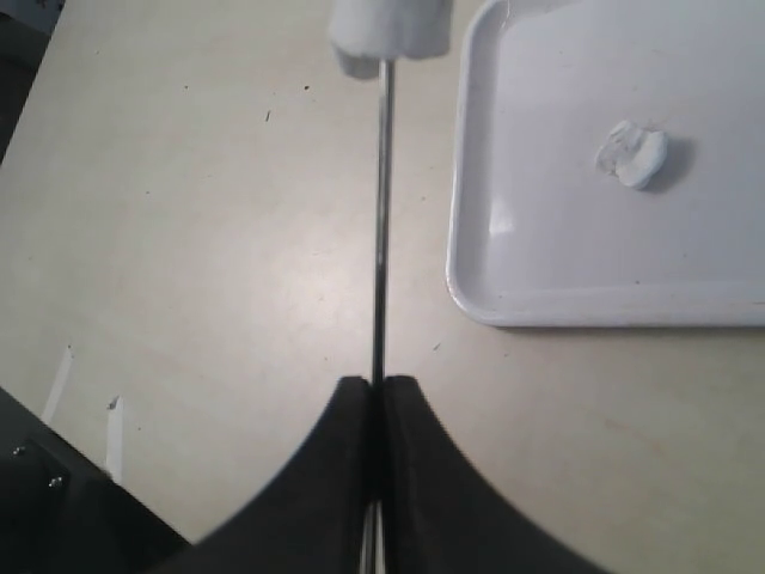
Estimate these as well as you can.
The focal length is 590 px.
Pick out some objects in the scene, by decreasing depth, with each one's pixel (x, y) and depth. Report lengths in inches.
- white tray: [539, 237], 11.4 in
- white clay lump: [634, 154], 10.3 in

